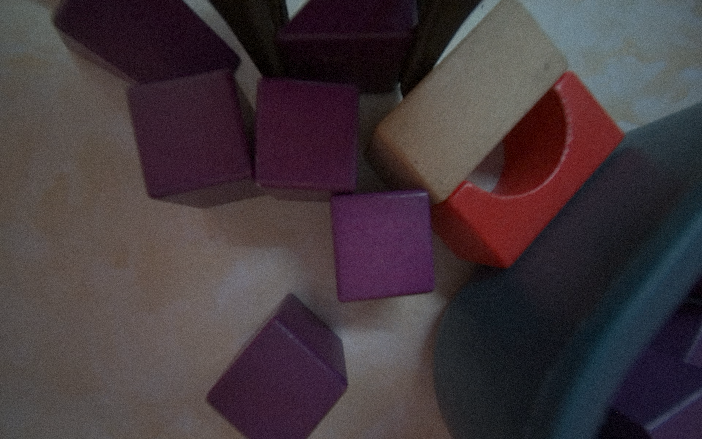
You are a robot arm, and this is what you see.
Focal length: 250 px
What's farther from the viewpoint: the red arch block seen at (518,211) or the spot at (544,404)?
For the red arch block seen at (518,211) versus the spot at (544,404), the deeper object is the red arch block seen at (518,211).

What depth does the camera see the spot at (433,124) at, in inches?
Along the camera's viewing axis, the spot at (433,124) is 2.9 in out.

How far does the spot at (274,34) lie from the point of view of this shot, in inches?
The z-distance from the camera to the spot at (274,34) is 2.6 in.

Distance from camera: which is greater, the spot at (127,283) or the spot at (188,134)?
In terms of distance to the camera, between the spot at (127,283) and the spot at (188,134) the larger belongs to the spot at (127,283).

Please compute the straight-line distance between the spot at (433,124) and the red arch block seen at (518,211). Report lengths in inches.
The estimated distance from the red arch block seen at (518,211) to the spot at (433,124) is 1.4 in.

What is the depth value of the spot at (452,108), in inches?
The depth of the spot at (452,108) is 2.9 in.

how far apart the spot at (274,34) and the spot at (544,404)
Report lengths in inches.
Taking depth into account, the spot at (274,34) and the spot at (544,404) are 3.9 in apart.

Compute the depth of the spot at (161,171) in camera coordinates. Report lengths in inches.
From where the picture was taken, the spot at (161,171) is about 2.7 in away.

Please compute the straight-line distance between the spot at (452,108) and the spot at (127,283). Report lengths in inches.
The spot at (452,108) and the spot at (127,283) are 5.1 in apart.

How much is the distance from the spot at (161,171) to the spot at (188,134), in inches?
The Euclidean distance from the spot at (161,171) to the spot at (188,134) measures 0.5 in.

